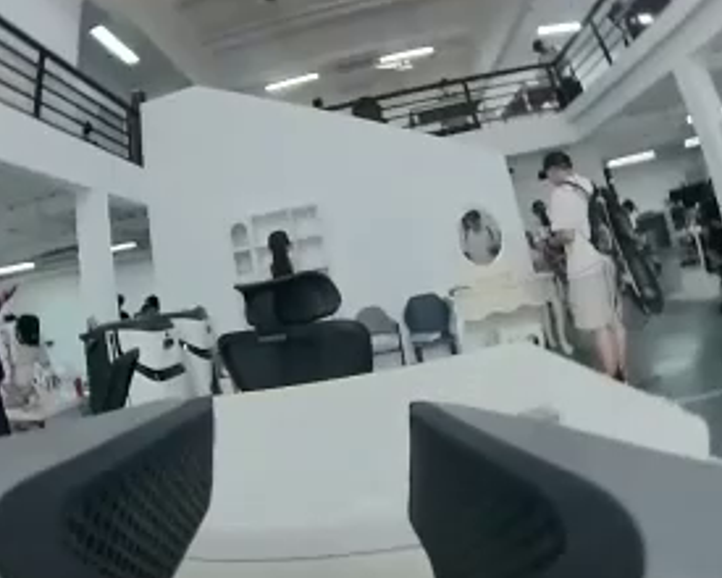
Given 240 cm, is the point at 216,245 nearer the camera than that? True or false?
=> false
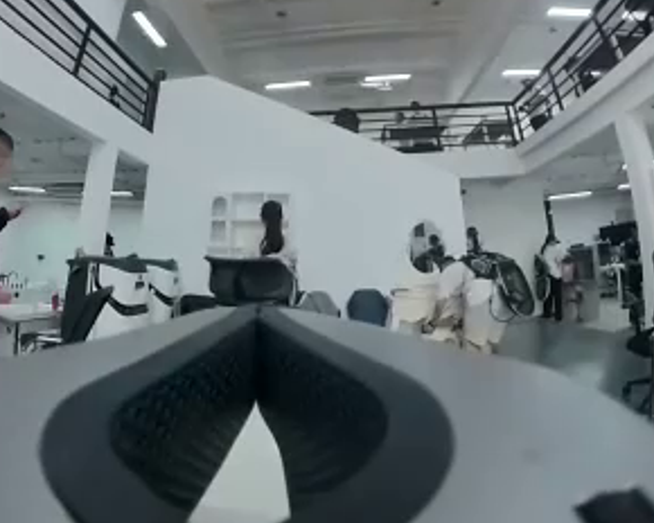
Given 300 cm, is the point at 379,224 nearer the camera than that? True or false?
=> false
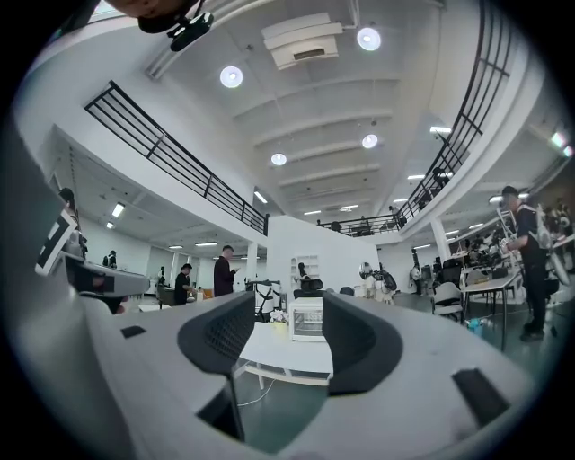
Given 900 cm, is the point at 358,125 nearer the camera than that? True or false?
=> true
